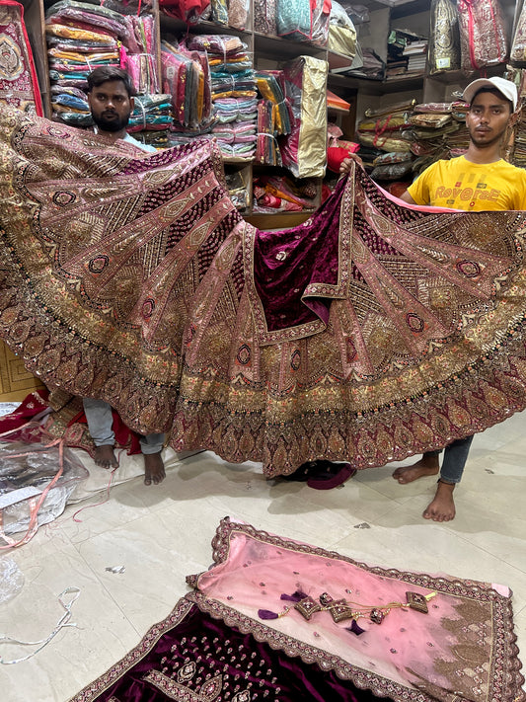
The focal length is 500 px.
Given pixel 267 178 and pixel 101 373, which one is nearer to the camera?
pixel 101 373

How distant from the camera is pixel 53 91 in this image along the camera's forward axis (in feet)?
7.71

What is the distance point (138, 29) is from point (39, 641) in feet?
8.96

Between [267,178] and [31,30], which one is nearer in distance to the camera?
[31,30]

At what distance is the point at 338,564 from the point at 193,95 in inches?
98.0

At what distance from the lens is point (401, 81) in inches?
156

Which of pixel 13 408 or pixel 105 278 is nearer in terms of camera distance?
pixel 105 278

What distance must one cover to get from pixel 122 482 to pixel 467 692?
58.9 inches

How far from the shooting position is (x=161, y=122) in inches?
105

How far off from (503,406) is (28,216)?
1775 mm

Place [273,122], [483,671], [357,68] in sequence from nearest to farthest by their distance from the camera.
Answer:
[483,671] < [273,122] < [357,68]

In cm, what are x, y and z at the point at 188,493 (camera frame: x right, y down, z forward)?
(-32, 61, 212)

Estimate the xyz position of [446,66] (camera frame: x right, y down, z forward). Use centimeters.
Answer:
(130, -202, 352)

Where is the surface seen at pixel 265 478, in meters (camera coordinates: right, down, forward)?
(0.01, 0.54, 2.12)

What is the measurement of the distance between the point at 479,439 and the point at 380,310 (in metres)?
1.26

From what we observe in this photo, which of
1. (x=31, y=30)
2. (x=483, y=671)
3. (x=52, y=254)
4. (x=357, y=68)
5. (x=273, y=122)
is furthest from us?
(x=357, y=68)

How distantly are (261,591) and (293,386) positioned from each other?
710mm

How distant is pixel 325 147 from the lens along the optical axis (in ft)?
11.8

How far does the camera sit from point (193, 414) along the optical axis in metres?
1.92

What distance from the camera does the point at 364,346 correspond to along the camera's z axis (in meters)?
1.83

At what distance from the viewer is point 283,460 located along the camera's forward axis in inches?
75.0

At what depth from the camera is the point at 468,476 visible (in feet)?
7.60

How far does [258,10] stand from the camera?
3113 mm
